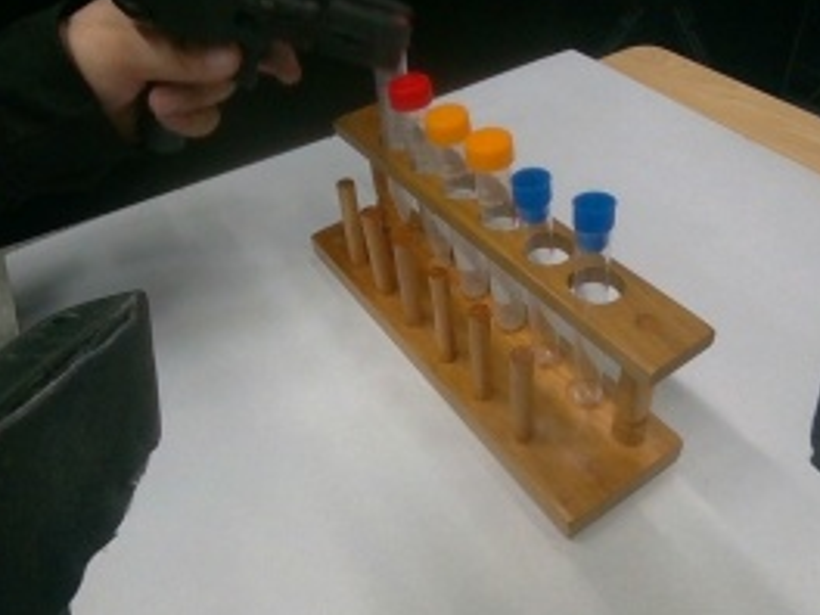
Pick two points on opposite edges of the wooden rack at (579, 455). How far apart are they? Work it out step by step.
Physical span ≈ 24.9 cm
Edge pixels: (355, 114), (667, 464)
Span in pixels = sqrt((667 - 355)^2 + (464 - 114)^2) = 469 px
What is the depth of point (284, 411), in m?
0.348
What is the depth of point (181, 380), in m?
0.371
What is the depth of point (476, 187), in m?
0.301
